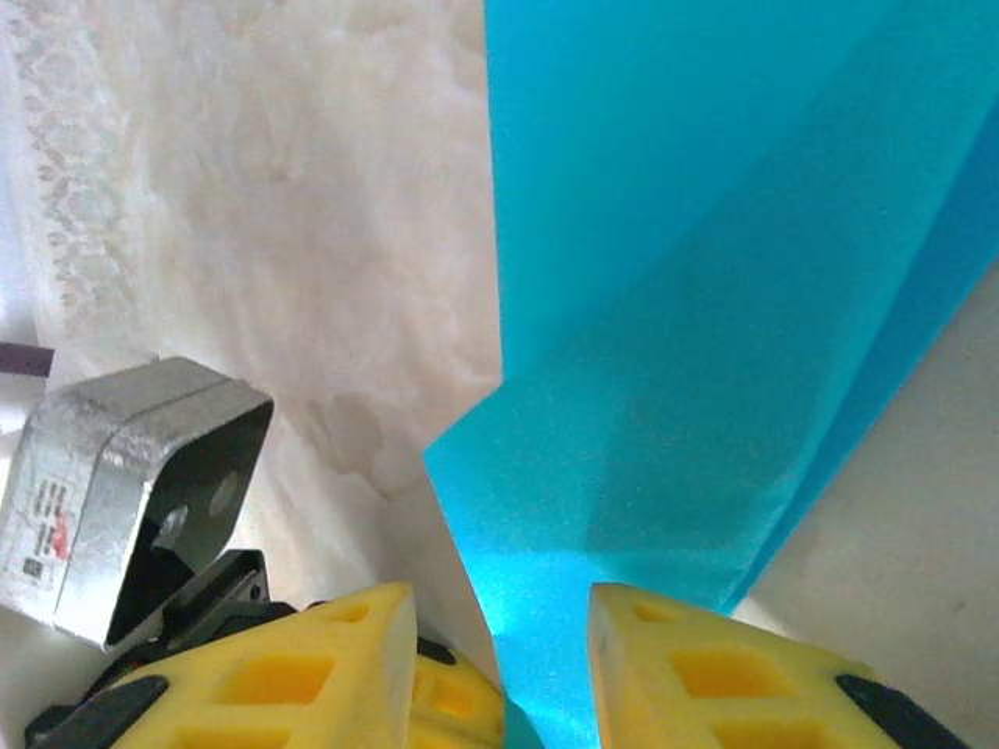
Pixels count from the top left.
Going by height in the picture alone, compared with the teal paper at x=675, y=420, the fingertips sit lower.
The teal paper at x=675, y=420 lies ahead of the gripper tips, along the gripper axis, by 0.5 in.
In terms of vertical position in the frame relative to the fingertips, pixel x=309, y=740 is further down.
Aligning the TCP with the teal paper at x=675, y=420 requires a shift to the right.
